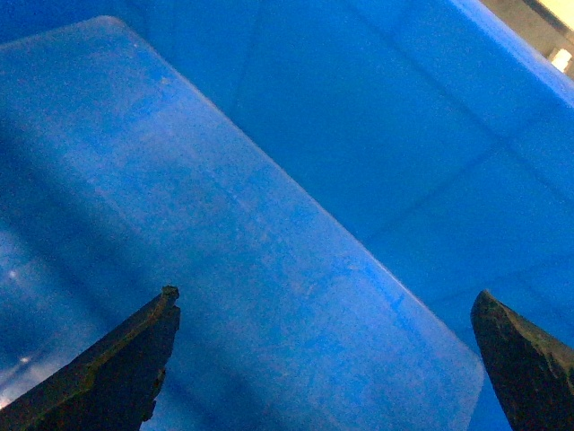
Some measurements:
Q: How far does the spot at <153, 37> lie from the point of view of this shot, in centimeters? Answer in JSON.
A: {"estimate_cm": 27.8}
Q: Please estimate how far the spot at <548, 312> lies from the spot at <266, 404>. In centimeters, please. Answer in JSON.
A: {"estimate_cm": 17.1}
Q: What distance is the spot at <548, 312> from the camera at, in centimeters? Answer in JSON.
A: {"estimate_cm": 20.4}
Q: Distance between the spot at <241, 74> and the spot at <153, 37> please
In centimeters, please. Answer in JSON.
A: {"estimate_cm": 9.2}
Q: What is the depth value of the spot at <241, 74>, in centimeters? Answer in JSON.
A: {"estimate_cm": 24.4}
Q: Distance, the spot at <72, 181> to the spot at <307, 109>, in centimeters? Answer in JSON.
A: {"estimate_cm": 15.6}
